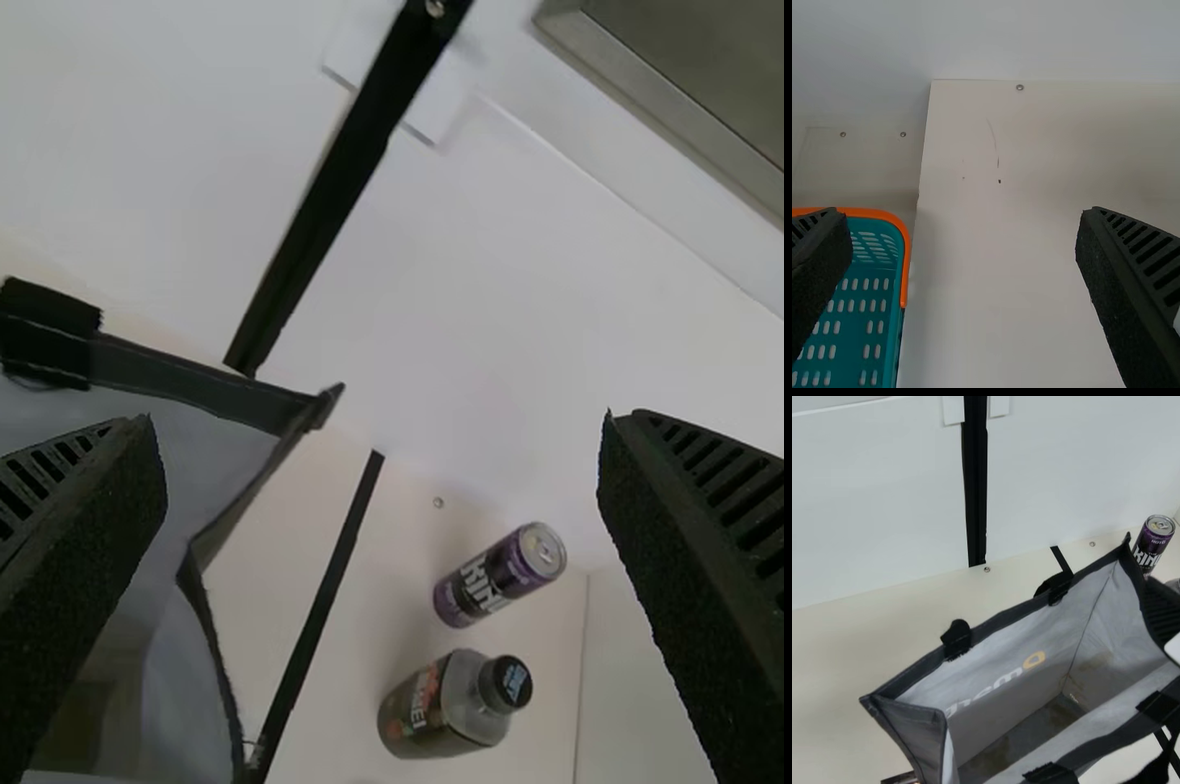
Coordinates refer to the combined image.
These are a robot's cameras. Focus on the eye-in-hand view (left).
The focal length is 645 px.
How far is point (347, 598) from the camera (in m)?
0.627
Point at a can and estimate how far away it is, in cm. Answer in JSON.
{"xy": [499, 577], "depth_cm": 59.7}
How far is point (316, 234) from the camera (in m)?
0.567
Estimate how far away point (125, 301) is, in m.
0.676
